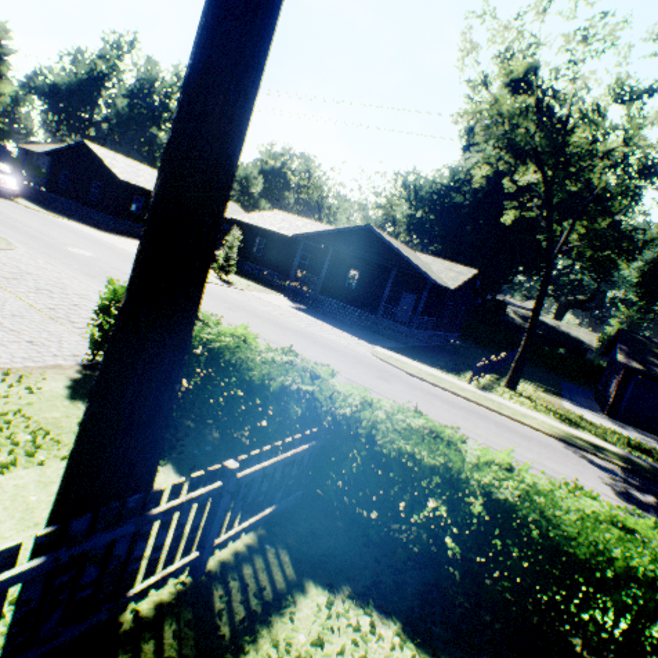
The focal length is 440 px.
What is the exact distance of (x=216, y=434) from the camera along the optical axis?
811 centimetres

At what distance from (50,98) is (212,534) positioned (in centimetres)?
9793

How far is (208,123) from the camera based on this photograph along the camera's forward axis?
3357 millimetres

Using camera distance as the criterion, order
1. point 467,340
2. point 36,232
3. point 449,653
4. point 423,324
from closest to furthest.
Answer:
point 449,653, point 36,232, point 423,324, point 467,340

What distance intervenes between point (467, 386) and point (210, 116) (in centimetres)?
1984

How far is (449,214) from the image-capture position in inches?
1876

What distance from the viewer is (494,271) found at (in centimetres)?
5211

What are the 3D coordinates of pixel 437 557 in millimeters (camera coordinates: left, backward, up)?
(-1413, -5928, -2955)

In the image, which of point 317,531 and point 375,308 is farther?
point 375,308

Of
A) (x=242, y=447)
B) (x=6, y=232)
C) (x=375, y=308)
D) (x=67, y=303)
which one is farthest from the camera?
(x=375, y=308)

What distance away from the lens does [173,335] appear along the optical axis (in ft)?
12.4

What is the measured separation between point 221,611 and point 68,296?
11794 mm

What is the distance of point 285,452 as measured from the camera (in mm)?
5776

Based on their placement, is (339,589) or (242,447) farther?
(242,447)

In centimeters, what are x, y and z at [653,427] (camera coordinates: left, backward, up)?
(-1936, -2672, -583)

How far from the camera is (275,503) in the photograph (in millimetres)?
6095

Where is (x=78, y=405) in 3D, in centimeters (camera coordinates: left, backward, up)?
(417, -746, -126)

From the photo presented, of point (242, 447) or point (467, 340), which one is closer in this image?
point (242, 447)

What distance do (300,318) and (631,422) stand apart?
21.1 m

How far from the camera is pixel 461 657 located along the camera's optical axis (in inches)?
198

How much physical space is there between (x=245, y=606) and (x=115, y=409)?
8.27 ft

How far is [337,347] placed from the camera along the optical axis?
2011 centimetres

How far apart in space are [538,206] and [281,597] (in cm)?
5331
